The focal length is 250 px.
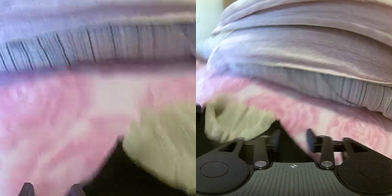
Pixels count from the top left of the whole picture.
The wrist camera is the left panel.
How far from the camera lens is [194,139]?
16.3 cm

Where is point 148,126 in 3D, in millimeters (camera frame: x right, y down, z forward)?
(35, 19, 173)

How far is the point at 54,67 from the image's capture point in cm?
24.9

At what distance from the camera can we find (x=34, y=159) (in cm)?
17.8

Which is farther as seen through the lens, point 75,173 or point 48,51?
point 48,51

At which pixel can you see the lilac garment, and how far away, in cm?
(60, 2), 21.1 cm

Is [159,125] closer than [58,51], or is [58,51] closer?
[159,125]

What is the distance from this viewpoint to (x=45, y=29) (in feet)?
0.721

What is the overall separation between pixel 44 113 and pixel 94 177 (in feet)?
0.266

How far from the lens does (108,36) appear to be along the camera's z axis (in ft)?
0.782

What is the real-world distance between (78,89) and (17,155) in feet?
0.292

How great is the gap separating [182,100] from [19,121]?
151 millimetres

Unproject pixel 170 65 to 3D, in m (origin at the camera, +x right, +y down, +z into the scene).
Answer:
(0.083, -0.038, 0.280)

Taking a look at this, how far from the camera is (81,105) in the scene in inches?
8.83

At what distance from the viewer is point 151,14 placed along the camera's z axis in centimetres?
23.5

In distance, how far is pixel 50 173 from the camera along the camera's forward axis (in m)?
0.169

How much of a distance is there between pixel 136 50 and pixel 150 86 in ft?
0.127

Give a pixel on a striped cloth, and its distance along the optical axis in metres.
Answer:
(26, 56), 0.232 metres

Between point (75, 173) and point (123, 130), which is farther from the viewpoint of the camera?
point (123, 130)
